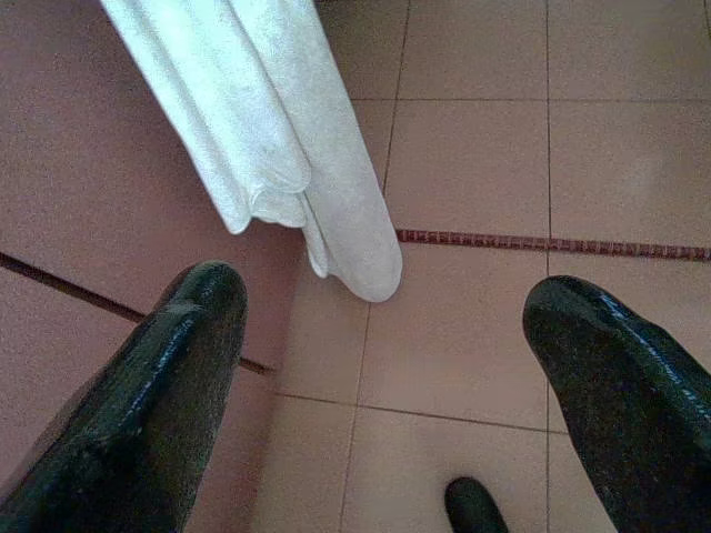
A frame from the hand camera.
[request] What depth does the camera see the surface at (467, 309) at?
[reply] 73.0 cm
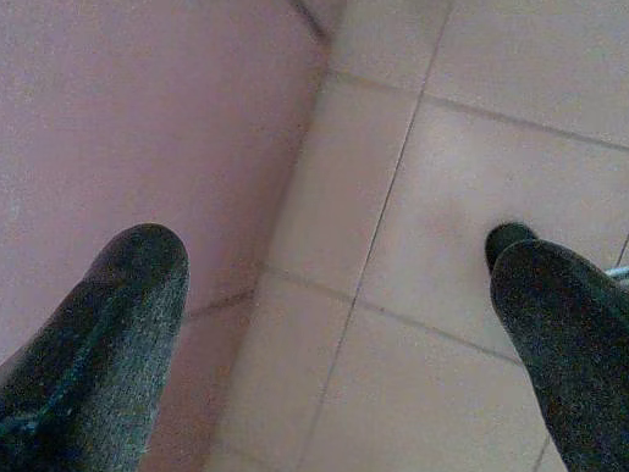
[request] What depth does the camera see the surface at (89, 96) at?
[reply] 28.2 cm
